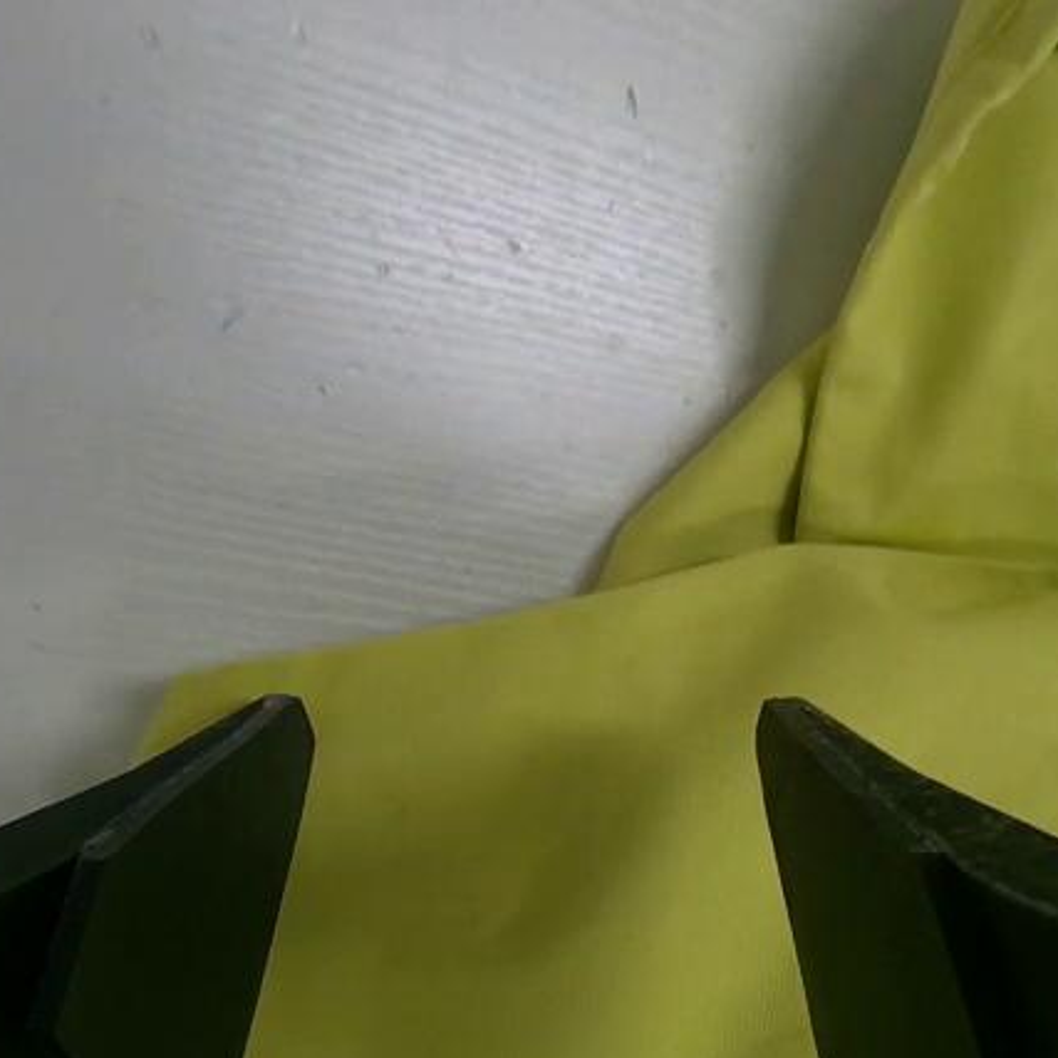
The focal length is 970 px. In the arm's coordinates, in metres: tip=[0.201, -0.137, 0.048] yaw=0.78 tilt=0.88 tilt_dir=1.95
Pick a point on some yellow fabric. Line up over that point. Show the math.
Yellow fabric: at (1031, 521)
Going straight down, the gripper lands at: (463, 682)
Gap right in the picture ≈ 0.138 m
Gap up in the picture ≈ 0.027 m
Picture right, in the arm's axes = (cos(yaw), sin(yaw)) = (cos(0.78), sin(0.78)) = (0.711, 0.703)
Picture up, in the arm's axes = (-sin(yaw), cos(yaw)) = (-0.703, 0.711)
Move = gap right * picture right + gap up * picture up = 0.138 * (0.711, 0.703) + 0.027 * (-0.703, 0.711) = (0.079, 0.116) m
Target = tip + move = (0.201, -0.137) + (0.079, 0.116) = (0.280, -0.021) m
Distance to move = sqrt(0.079^2 + 0.116^2) = 0.140 m
Lined up already (within 0.02 m)? 0.140 >= 0.02, so no
